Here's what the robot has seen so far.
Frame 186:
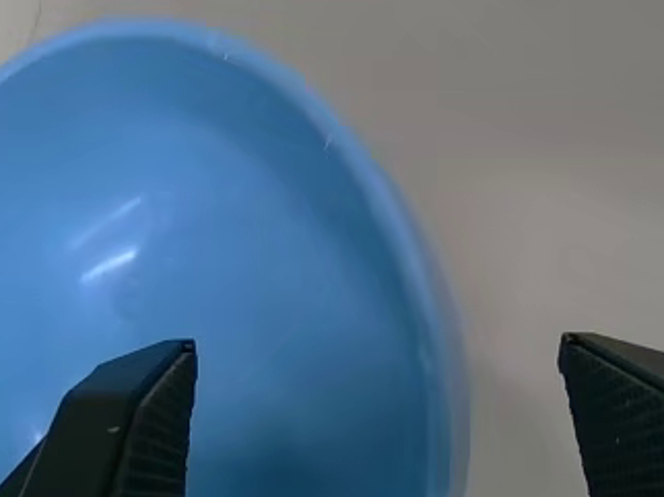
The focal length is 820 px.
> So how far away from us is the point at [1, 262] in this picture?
7.3 inches
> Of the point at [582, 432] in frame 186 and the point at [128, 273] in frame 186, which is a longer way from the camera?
the point at [128, 273] in frame 186
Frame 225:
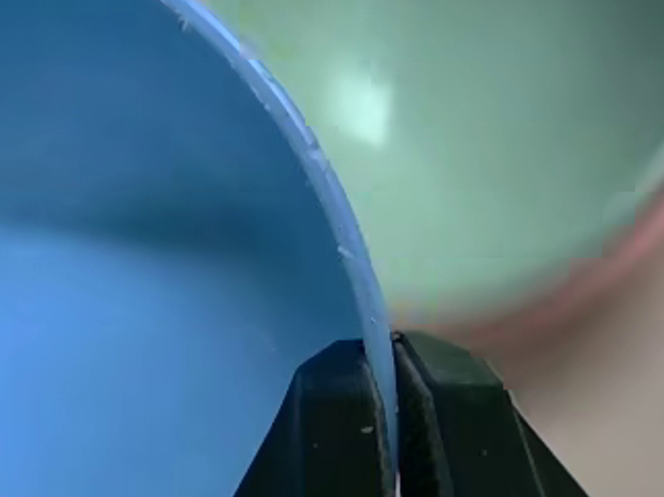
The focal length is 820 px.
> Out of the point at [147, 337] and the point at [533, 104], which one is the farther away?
the point at [533, 104]
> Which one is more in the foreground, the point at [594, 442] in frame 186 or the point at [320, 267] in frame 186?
the point at [594, 442] in frame 186
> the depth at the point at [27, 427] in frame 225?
5.6 inches
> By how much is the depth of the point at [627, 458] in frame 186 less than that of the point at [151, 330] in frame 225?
2.1 inches
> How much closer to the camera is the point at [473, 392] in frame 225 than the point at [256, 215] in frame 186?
4.0 inches
